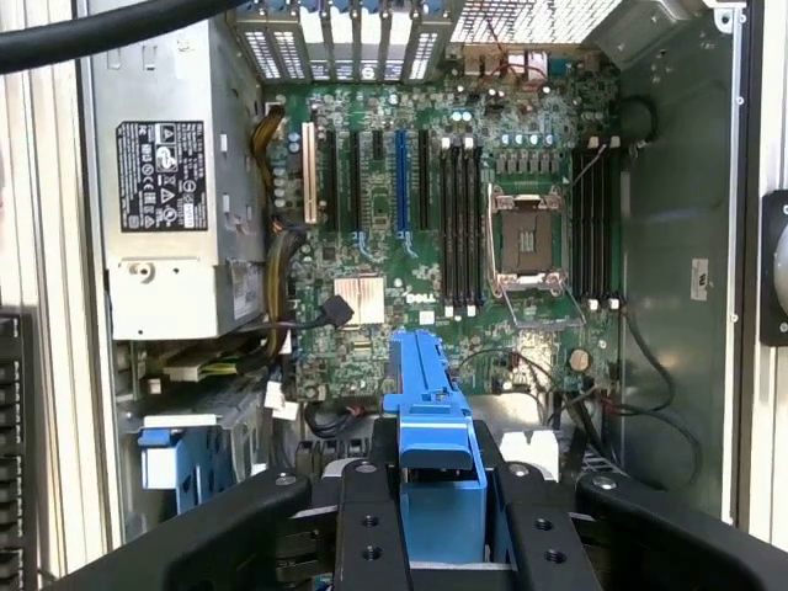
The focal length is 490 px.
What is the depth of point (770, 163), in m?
0.306
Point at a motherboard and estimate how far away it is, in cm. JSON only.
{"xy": [456, 200], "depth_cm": 44.6}
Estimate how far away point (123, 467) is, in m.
0.302
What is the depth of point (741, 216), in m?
0.310
